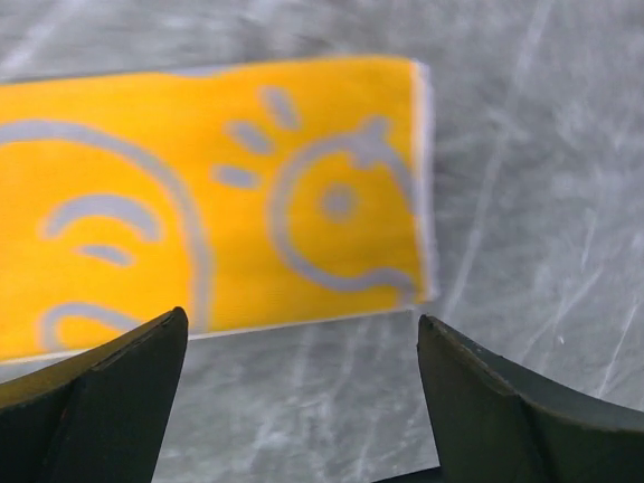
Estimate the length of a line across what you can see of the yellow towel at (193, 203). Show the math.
True span ≈ 13.0 cm
Edges: (182, 71), (204, 333)
Span in pixels = √((204 − 182)² + (333 − 71)²) = 263 px
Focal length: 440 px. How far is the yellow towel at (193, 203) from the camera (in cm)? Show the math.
Distance = focal length × true span ÷ span in pixels = 440 × 13.0 ÷ 263 = 21.7 cm
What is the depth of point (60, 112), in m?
0.20
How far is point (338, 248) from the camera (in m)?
0.23
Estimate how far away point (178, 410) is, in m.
0.26
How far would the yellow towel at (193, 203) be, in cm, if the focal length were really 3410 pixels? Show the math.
Distance = focal length × true span ÷ span in pixels = 3410 × 13.0 ÷ 263 = 168.6 cm
